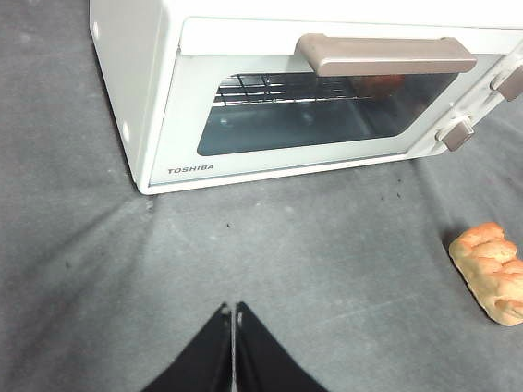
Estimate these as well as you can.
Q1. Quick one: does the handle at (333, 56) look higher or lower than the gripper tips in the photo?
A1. Higher

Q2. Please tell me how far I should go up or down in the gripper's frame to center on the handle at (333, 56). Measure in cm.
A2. 7.2 centimetres up

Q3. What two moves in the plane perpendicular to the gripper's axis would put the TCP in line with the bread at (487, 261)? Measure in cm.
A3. 25.3 centimetres right / 11.9 centimetres down

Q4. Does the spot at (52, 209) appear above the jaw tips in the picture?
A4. Yes

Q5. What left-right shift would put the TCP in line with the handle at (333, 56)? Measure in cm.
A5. 5.7 centimetres right

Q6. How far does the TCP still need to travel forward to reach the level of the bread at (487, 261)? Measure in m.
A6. Around 0.264 metres

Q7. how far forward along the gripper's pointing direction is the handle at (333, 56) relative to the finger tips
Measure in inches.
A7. Around 5.8 inches

